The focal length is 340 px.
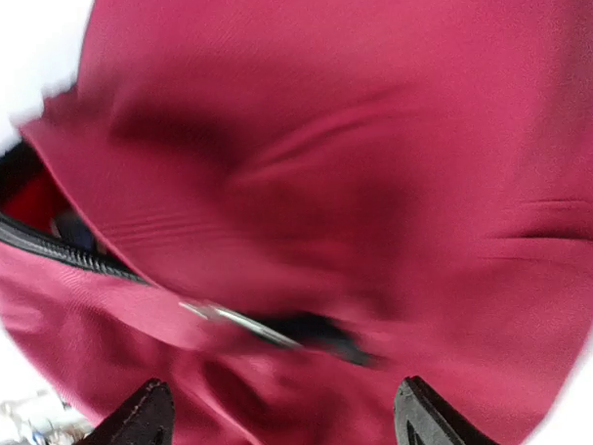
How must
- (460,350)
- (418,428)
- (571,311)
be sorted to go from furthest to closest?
(460,350), (571,311), (418,428)

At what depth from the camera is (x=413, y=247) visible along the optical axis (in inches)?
6.01

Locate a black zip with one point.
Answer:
[50, 247]

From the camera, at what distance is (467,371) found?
0.146 metres

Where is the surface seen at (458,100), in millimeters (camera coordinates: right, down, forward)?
(71, -53, 129)

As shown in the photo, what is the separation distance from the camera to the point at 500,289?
0.138m

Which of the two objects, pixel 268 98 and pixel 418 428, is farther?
pixel 268 98

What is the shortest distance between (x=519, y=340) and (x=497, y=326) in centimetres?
1.4

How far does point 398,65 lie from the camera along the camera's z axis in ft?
0.430

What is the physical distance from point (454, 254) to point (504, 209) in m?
0.032

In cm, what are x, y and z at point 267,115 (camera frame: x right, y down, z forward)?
(-1.3, -4.8, 14.5)

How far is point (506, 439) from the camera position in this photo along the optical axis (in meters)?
0.130

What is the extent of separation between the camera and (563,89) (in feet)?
0.357

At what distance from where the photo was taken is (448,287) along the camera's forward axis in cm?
15.1

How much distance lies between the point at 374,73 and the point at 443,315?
119mm

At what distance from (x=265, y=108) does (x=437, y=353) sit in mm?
148

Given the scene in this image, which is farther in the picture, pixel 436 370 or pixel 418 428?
pixel 436 370

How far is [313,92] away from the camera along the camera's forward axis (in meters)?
0.141
